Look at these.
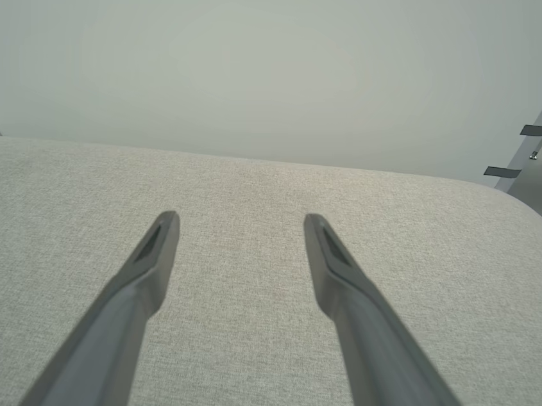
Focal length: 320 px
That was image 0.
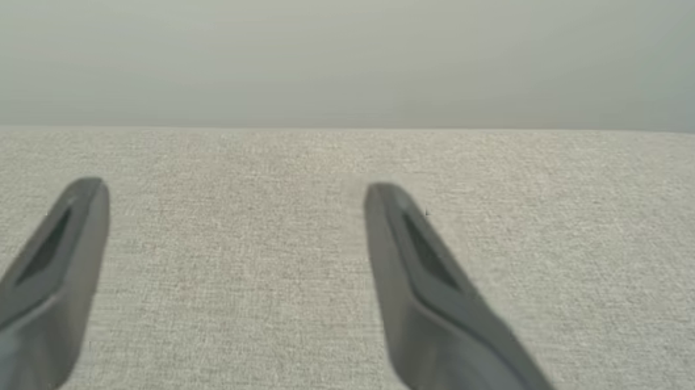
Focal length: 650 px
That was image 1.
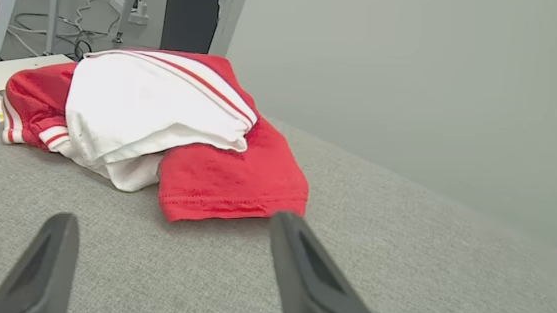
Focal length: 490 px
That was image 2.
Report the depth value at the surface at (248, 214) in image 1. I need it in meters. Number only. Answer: 0.355
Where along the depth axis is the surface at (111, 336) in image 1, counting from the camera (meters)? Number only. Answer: 0.272
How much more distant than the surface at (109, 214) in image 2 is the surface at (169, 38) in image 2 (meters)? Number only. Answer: 1.153
